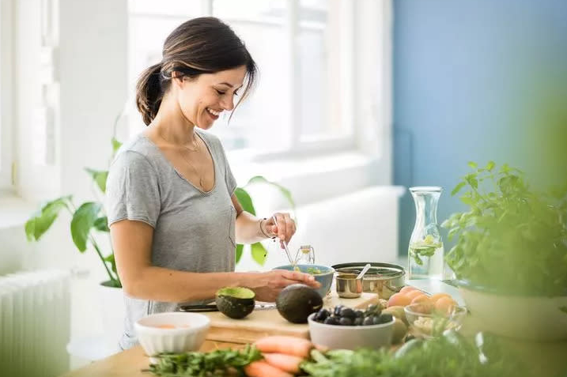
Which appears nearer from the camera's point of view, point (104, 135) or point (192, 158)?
point (192, 158)

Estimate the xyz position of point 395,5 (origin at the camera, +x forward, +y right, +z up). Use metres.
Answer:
(5.49, 0.80, 1.32)

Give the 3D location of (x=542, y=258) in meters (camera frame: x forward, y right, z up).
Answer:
(1.35, 0.46, -0.12)

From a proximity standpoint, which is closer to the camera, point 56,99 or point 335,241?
point 56,99

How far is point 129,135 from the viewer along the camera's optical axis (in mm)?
3059

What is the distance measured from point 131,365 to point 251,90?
0.97 m

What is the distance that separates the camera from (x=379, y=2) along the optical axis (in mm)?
5337

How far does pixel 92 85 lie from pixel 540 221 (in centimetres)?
192

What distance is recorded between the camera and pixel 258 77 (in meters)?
2.11

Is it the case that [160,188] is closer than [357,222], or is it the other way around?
[160,188]

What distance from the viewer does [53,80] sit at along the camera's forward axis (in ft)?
8.76

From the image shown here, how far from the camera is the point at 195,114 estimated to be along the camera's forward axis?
1.89 m

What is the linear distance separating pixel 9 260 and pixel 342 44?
344 cm

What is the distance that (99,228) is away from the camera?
2418 millimetres

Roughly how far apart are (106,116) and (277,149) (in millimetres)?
1682

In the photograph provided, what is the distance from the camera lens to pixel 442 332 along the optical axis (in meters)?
1.29

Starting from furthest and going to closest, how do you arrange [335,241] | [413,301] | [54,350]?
[335,241] > [54,350] > [413,301]

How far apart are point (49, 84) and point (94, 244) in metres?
0.63

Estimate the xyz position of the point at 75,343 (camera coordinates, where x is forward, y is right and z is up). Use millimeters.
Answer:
(2455, -670, -499)

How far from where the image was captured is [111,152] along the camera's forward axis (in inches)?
115

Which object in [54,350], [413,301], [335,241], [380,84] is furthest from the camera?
[380,84]

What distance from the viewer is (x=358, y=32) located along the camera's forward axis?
548cm

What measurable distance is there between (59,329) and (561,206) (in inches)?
68.7
